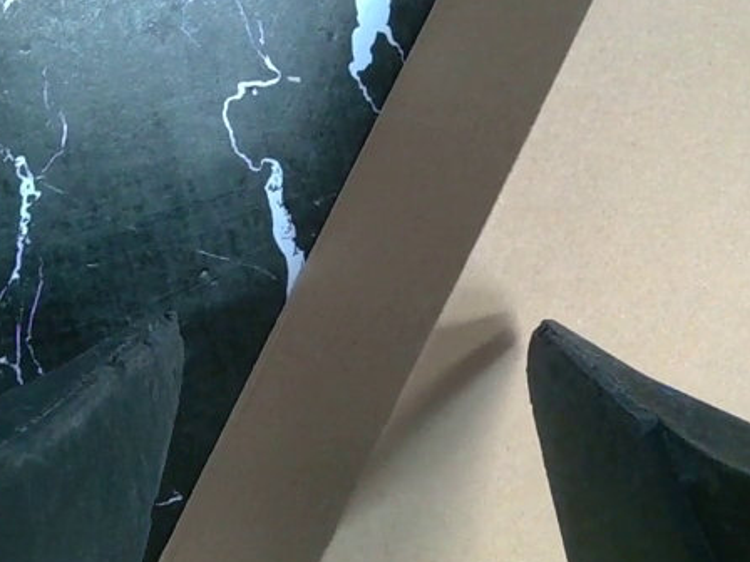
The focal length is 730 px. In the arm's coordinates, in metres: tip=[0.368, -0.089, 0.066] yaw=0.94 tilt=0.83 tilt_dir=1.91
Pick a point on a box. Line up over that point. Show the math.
Box: at (660, 153)
Where the gripper would land: (257, 278)
Error right in the image ≈ 0.074 m
Error up in the image ≈ 0.034 m
Image right, in the arm's axes = (cos(yaw), sin(yaw)) = (cos(0.94), sin(0.94)) = (0.590, 0.808)
Image up, in the arm's axes = (-sin(yaw), cos(yaw)) = (-0.808, 0.590)
Move = error right × image right + error up × image up = 0.074 × (0.590, 0.808) + 0.034 × (-0.808, 0.590) = (0.016, 0.080) m
Goal = tip + move = (0.368, -0.089) + (0.016, 0.080) = (0.384, -0.009) m
Length of the move = √(0.016² + 0.080²) = 0.082 m
Lined up to begin with (within 0.02 m)? 0.082 ≥ 0.02, so no
